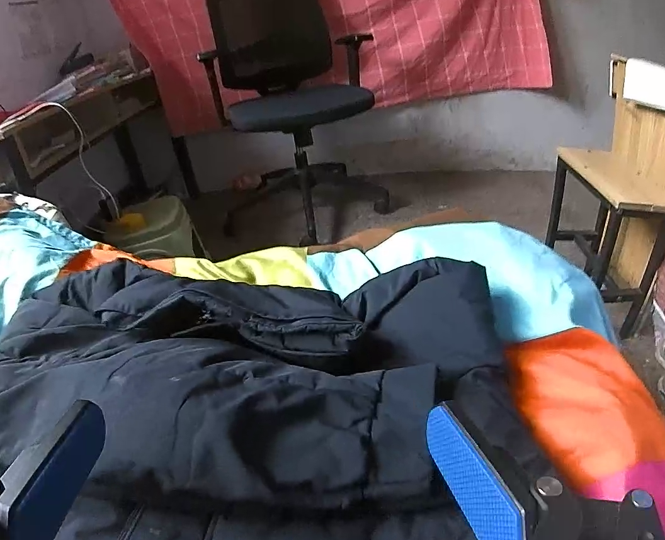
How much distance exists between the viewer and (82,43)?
116.7 cm

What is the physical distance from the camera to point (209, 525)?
0.193m

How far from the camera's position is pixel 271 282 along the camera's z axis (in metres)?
0.466

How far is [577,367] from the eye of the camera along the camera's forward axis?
0.298 metres

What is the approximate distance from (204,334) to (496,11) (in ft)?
5.903

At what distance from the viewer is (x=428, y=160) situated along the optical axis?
175.4 centimetres

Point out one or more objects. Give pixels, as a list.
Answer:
- wooden chair (637,157)

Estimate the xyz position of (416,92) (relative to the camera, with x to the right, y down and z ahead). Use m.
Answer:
(0.390, -0.769, 1.544)

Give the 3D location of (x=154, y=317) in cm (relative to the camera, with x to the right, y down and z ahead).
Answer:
(-14.5, 3.8, 29.1)

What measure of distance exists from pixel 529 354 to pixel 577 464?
0.121m

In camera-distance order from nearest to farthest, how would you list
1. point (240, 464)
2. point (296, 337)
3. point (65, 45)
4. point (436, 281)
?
point (240, 464) < point (296, 337) < point (436, 281) < point (65, 45)

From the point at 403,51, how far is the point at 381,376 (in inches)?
61.94

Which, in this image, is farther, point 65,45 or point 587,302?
point 65,45

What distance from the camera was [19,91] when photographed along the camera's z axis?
3.105 feet

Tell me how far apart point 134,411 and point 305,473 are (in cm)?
11.2

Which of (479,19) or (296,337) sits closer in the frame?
(296,337)

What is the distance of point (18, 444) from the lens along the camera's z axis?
0.666 ft

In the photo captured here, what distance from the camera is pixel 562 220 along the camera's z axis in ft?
4.536
